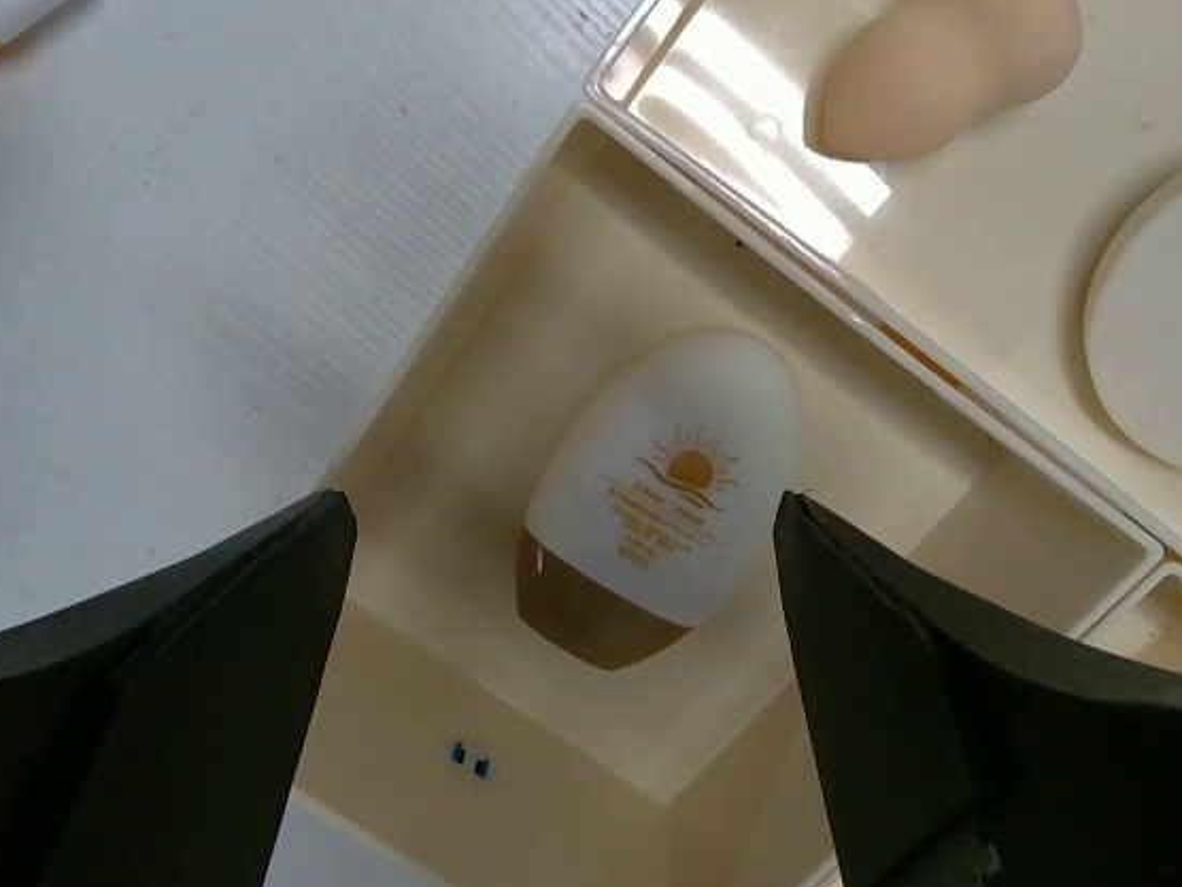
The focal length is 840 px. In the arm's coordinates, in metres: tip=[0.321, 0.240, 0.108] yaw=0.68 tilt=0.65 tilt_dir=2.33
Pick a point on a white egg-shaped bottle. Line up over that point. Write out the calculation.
White egg-shaped bottle: at (651, 503)
Where the gripper would land: (590, 418)
Offset right in the image ~ 0.016 m
Offset up in the image ~ -0.021 m
Image right, in the arm's axes = (cos(yaw), sin(yaw)) = (cos(0.68), sin(0.68)) = (0.778, 0.629)
Image up, in the arm's axes = (-sin(yaw), cos(yaw)) = (-0.629, 0.778)
Move = offset right * image right + offset up * image up = 0.016 * (0.778, 0.629) + (-0.021) * (-0.629, 0.778) = (0.026, -0.006) m
Goal = tip + move = (0.321, 0.240) + (0.026, -0.006) = (0.347, 0.234) m
Distance to move = sqrt(0.026**2 + (-0.006)**2) = 0.027 m
Lined up before the move (within 0.02 m)? 0.027 >= 0.02, so no
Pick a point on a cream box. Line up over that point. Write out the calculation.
Cream box: at (853, 300)
Where the gripper would land: (590, 418)
Offset right in the image ~ 0.053 m
Offset up in the image ~ 0.035 m
Image right, in the arm's axes = (cos(yaw), sin(yaw)) = (cos(0.68), sin(0.68)) = (0.778, 0.629)
Image up, in the arm's axes = (-sin(yaw), cos(yaw)) = (-0.629, 0.778)
Move = offset right * image right + offset up * image up = 0.053 * (0.778, 0.629) + 0.035 * (-0.629, 0.778) = (0.019, 0.061) m
Goal = tip + move = (0.321, 0.240) + (0.019, 0.061) = (0.340, 0.301) m
Distance to move = sqrt(0.019**2 + 0.061**2) = 0.064 m
Lined up before the move (within 0.02 m)? 0.064 >= 0.02, so no
